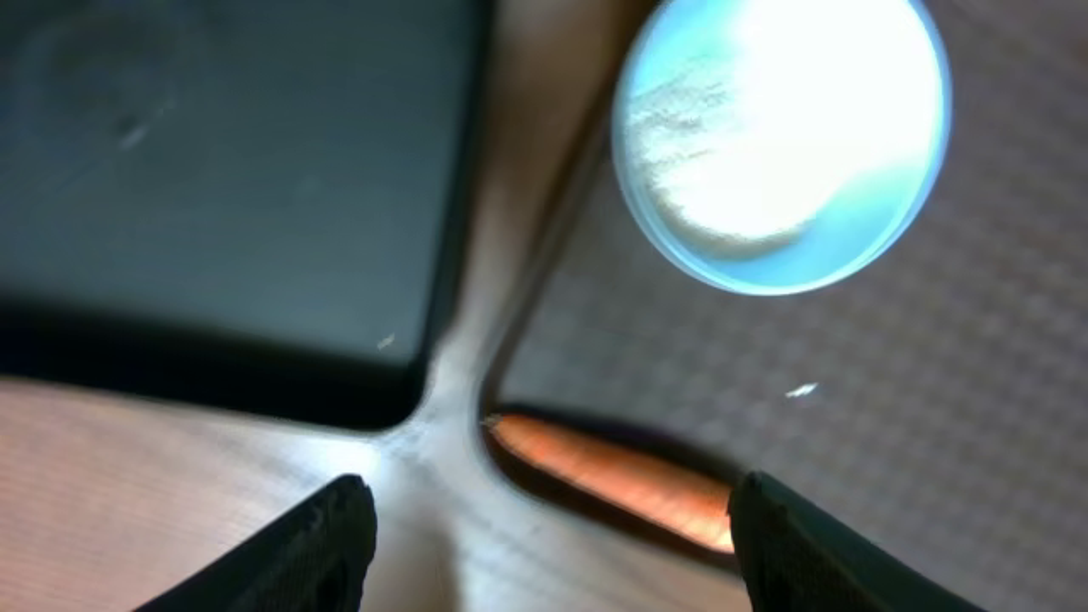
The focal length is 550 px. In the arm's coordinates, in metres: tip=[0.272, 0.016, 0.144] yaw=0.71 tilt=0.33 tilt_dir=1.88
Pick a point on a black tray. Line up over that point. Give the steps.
Black tray: pixel (240, 133)
Going straight down, the gripper lands at: (500, 334)
Offset right in the image ≈ -0.103 m
Offset up in the image ≈ 0.083 m
Image right, in the arm's axes = (cos(yaw), sin(yaw)) = (cos(0.71), sin(0.71)) = (0.758, 0.652)
Image up, in the arm's axes = (-sin(yaw), cos(yaw)) = (-0.652, 0.758)
Move = offset right × image right + offset up × image up = -0.103 × (0.758, 0.652) + 0.083 × (-0.652, 0.758) = (-0.132, -0.004) m
New position = tip + move = (0.272, 0.016) + (-0.132, -0.004) = (0.140, 0.012) m
Distance to move = √((-0.132)² + (-0.004)²) = 0.132 m
Lined up before moving (within 0.02 m)? 0.132 ≥ 0.02, so no
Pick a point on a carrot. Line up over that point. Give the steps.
Carrot: pixel (670, 495)
Going straight down, the gripper lands at: (500, 334)
Offset right in the image ≈ 0.073 m
Offset up in the image ≈ -0.069 m
Image right, in the arm's axes = (cos(yaw), sin(yaw)) = (cos(0.71), sin(0.71)) = (0.758, 0.652)
Image up, in the arm's axes = (-sin(yaw), cos(yaw)) = (-0.652, 0.758)
Move = offset right × image right + offset up × image up = 0.073 × (0.758, 0.652) + (-0.069) × (-0.652, 0.758) = (0.100, -0.005) m
New position = tip + move = (0.272, 0.016) + (0.100, -0.005) = (0.372, 0.011) m
Distance to move = √(0.100² + (-0.005)²) = 0.100 m
Lined up before moving (within 0.02 m)? 0.100 ≥ 0.02, so no
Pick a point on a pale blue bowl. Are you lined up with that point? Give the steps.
Pale blue bowl: pixel (867, 215)
Going straight down, the gripper lands at: (500, 334)
Offset right in the image ≈ 0.142 m
Offset up in the image ≈ 0.052 m
Image right, in the arm's axes = (cos(yaw), sin(yaw)) = (cos(0.71), sin(0.71)) = (0.758, 0.652)
Image up, in the arm's axes = (-sin(yaw), cos(yaw)) = (-0.652, 0.758)
Move = offset right × image right + offset up × image up = 0.142 × (0.758, 0.652) + 0.052 × (-0.652, 0.758) = (0.074, 0.132) m
New position = tip + move = (0.272, 0.016) + (0.074, 0.132) = (0.346, 0.148) m
Distance to move = √(0.074² + 0.132²) = 0.151 m
Lined up (within 0.02 m)? 0.151 ≥ 0.02, so no
